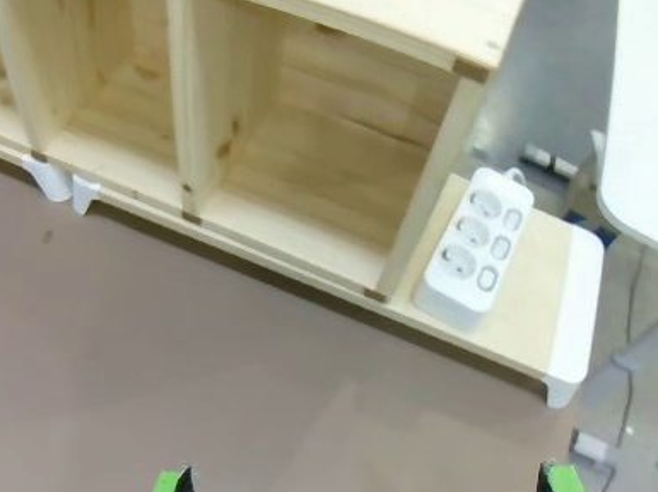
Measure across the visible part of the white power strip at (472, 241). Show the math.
Real size: about 6.8 cm
Edge pixels: (447, 229), (510, 260)
Size in pixels = sqrt((510 - 447)^2 + (260 - 229)^2) = 70 px
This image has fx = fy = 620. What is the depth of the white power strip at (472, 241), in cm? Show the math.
Distance = focal length * real size / size in pixels = 620 * 6.8 / 70 = 60.2 cm
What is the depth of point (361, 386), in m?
0.591
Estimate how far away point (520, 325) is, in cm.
59.4
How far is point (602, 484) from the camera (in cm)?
157.0
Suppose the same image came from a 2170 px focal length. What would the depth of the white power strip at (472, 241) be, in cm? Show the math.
Distance = focal length * real size / size in pixels = 2170 * 6.8 / 70 = 210.8 cm
